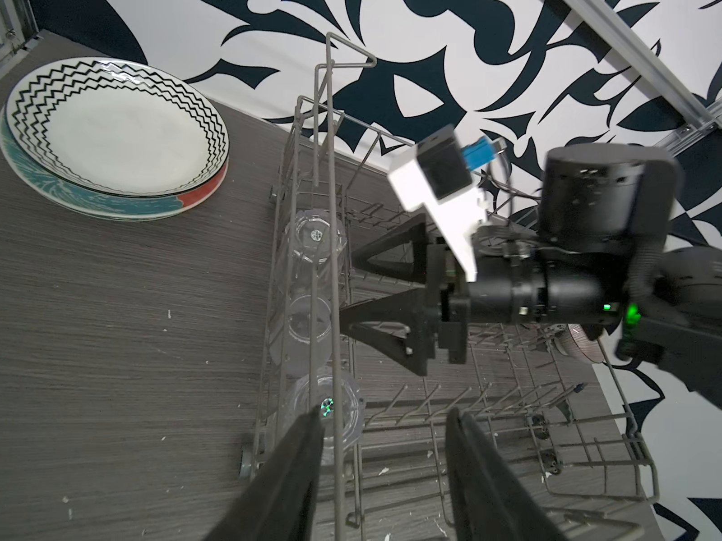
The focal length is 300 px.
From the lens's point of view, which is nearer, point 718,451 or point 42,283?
point 42,283

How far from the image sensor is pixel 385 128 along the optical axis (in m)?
0.627

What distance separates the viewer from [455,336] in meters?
0.205

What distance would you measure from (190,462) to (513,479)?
0.341m

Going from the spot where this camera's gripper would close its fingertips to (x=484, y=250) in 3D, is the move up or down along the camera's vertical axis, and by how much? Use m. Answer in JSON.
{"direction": "up", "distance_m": 0.062}

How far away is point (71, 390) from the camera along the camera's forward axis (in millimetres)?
297

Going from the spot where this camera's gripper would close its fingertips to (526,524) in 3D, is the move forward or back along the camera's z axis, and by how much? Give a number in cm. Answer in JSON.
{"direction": "back", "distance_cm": 4.3}

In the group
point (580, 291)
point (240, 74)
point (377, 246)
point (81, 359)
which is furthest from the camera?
point (240, 74)

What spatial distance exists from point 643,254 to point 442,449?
355mm

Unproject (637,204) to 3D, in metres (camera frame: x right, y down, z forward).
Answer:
(0.161, -0.036, 0.164)

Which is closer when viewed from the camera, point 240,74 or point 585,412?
point 240,74

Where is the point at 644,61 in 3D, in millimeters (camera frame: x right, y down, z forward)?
(532, -368, 521)

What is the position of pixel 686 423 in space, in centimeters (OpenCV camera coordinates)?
(66.4, 29.3, 58.5)

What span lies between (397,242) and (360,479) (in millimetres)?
265

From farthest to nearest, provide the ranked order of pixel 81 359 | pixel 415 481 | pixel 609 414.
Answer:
pixel 609 414, pixel 415 481, pixel 81 359

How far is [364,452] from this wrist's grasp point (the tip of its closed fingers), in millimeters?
324

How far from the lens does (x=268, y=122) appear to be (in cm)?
58.9

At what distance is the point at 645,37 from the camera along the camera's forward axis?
0.500 metres

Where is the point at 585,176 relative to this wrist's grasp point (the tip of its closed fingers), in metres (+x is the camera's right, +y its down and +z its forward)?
(0.124, -0.098, 0.069)

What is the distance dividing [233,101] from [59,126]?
0.264m

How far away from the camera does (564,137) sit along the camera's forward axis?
67.3 cm

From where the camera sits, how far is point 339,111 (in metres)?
0.580

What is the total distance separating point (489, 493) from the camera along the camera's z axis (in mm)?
62

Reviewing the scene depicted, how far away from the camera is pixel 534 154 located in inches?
27.92

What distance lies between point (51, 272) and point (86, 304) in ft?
0.148

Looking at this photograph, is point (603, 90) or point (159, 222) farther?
point (603, 90)

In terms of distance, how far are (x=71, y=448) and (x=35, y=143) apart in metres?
0.290
